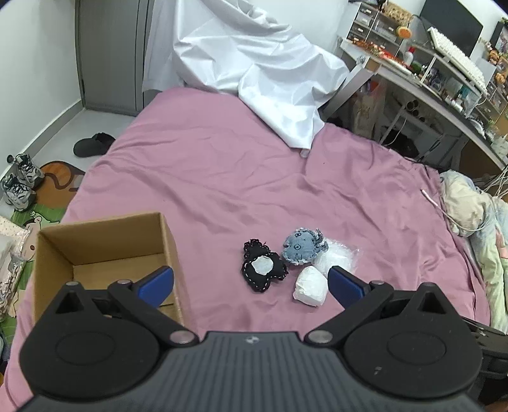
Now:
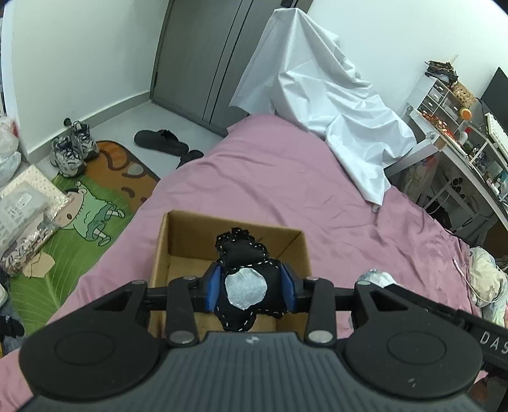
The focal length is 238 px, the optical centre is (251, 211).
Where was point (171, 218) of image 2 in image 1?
[45, 236]
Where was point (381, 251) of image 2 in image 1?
[314, 201]
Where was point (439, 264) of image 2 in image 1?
[402, 198]
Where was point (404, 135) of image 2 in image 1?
[332, 67]
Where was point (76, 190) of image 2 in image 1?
[33, 220]
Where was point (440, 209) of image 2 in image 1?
[401, 136]
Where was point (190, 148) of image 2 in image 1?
hidden
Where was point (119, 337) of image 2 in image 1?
on the gripper
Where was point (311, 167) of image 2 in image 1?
[219, 129]
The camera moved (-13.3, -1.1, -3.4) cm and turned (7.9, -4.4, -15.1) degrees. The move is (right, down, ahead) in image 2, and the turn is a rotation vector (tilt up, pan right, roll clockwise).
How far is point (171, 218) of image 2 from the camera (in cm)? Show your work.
Same point in image 1: (45, 236)
Lens distortion: too large to triangulate
Estimated depth ≈ 23.7 cm
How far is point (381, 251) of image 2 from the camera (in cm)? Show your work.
Same point in image 1: (314, 201)
Lens distortion: too large to triangulate
Estimated depth ≈ 43.3 cm
